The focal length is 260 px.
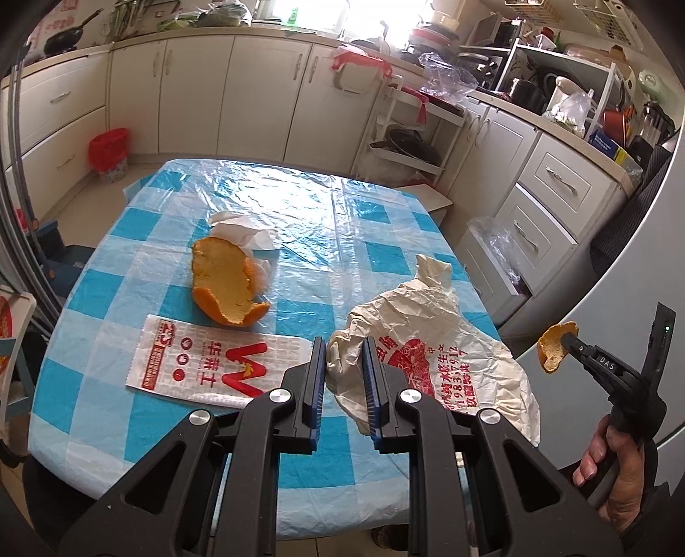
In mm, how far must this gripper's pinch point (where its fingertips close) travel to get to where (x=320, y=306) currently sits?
125

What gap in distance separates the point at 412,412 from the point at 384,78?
4.135ft

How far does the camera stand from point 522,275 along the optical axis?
27.10 inches

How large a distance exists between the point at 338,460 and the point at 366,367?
0.111 meters

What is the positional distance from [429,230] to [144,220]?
1.410 ft

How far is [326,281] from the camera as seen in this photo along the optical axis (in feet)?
0.920

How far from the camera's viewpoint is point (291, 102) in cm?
103.1

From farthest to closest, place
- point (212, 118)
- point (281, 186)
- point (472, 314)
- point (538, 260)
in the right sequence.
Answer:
point (212, 118) → point (538, 260) → point (281, 186) → point (472, 314)

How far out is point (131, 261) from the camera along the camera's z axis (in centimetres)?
21.6

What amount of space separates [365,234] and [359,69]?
3.117ft

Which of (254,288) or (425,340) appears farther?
(254,288)

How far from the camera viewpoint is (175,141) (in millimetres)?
1049

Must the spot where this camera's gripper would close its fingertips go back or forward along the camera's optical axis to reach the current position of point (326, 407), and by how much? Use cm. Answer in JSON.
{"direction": "forward", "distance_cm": 5.4}

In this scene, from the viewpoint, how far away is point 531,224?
0.660 metres

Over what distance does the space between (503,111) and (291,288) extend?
41.67 inches

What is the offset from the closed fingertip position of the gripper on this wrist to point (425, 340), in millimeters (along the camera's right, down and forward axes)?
(44, -3, -2)

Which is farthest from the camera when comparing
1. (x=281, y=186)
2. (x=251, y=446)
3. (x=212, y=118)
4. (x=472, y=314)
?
(x=212, y=118)

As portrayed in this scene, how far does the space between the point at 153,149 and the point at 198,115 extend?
33.3 centimetres

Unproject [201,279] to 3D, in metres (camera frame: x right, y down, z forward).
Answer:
(-0.129, 0.001, 0.220)

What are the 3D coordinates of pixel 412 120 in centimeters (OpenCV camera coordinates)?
(34.7, -76.8, 108.1)

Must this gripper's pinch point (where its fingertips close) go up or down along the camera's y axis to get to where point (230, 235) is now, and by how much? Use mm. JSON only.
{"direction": "up", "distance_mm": 76}

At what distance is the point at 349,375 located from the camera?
0.108m

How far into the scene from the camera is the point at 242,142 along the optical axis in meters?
1.146

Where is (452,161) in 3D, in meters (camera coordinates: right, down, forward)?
(0.521, -0.543, 1.061)

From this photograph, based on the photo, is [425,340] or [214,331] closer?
[425,340]

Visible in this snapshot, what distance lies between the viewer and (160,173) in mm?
328
